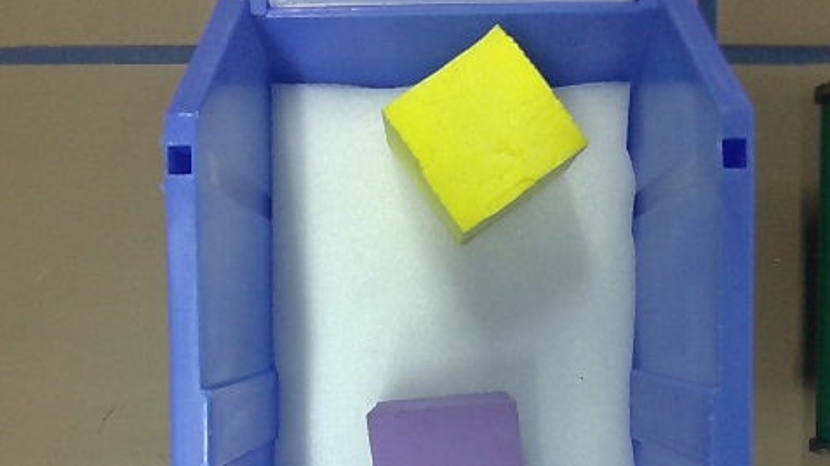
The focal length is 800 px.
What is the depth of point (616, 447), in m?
0.379
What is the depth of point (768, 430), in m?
0.407
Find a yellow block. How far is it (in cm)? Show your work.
Position in the image: (486, 127)
Endpoints: (423, 175), (546, 84)
Apparent size = √((546 − 423)² + (175 − 84)²) = 153 px
Real size ≈ 6.1 cm
Depth = focal length × real size ÷ apparent size = 800 × 6.1 ÷ 153 = 31.9 cm
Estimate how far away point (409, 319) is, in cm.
38.1
